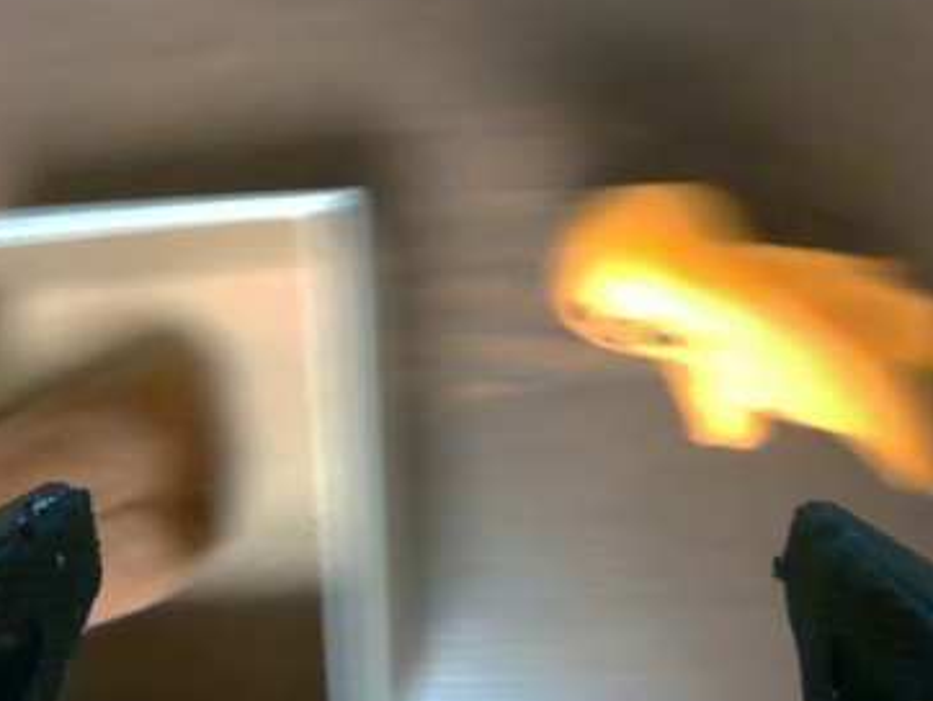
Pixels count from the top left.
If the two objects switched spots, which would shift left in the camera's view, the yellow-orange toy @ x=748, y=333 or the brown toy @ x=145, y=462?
The yellow-orange toy

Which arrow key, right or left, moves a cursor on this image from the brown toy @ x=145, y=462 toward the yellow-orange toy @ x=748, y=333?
Right

